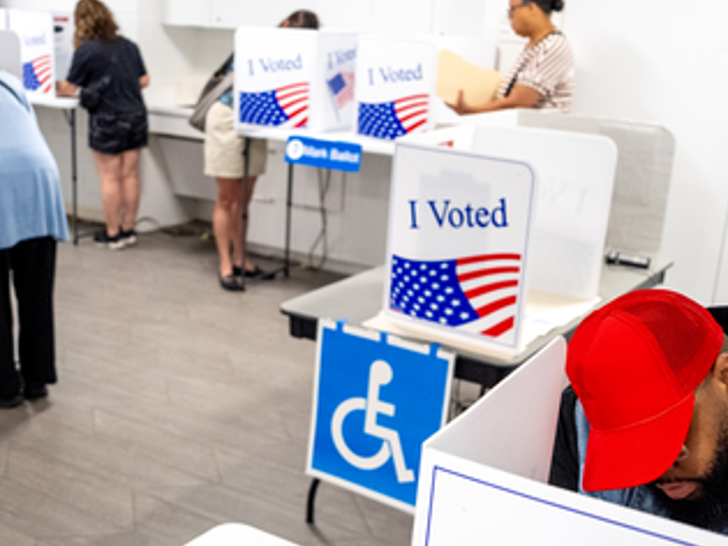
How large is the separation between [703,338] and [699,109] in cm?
367

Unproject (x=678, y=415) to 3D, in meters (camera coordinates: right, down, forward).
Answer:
(0.33, 0.15, 1.07)

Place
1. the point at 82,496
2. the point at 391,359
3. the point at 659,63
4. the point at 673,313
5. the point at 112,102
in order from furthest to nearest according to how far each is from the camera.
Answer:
1. the point at 112,102
2. the point at 659,63
3. the point at 82,496
4. the point at 391,359
5. the point at 673,313

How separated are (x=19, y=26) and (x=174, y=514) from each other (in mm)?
4257

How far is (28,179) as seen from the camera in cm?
339

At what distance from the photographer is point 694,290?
4.74m

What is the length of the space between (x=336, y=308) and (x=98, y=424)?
1237 mm

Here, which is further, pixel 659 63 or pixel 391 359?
pixel 659 63

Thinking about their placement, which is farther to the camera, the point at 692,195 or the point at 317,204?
the point at 317,204

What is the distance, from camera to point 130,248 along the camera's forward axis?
6.19m

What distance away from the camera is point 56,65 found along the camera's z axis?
21.4 ft

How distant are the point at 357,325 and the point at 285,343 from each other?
6.44 ft

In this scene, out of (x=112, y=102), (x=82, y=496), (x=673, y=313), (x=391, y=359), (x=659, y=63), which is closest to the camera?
(x=673, y=313)

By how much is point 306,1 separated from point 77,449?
3530 millimetres

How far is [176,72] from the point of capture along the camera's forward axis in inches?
269

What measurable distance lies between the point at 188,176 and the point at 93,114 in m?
0.86

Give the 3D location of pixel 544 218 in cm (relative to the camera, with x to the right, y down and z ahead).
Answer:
(53, -16, 302)

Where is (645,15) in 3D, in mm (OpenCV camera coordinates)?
(1235, -1123, 4580)

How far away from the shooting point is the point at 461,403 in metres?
4.01

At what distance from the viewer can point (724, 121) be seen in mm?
4510

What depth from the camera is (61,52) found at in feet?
21.2

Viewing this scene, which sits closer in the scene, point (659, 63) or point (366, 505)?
point (366, 505)

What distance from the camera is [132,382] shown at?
4.00 metres
